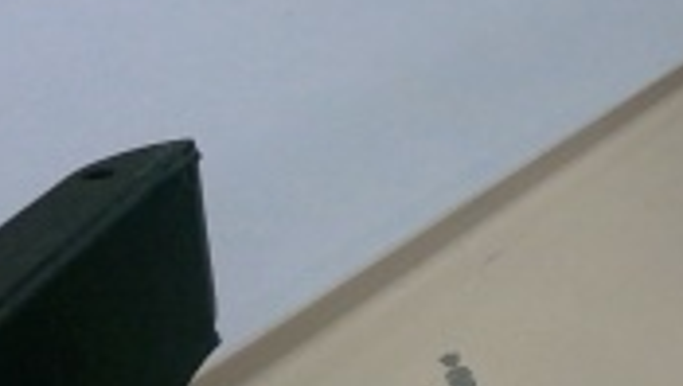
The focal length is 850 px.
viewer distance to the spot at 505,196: 32.2 centimetres
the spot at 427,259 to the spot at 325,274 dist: 3.5 centimetres
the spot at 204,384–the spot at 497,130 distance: 17.4 centimetres
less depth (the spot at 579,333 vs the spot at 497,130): the spot at 579,333
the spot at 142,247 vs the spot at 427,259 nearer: the spot at 142,247
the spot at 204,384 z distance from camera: 26.0 centimetres
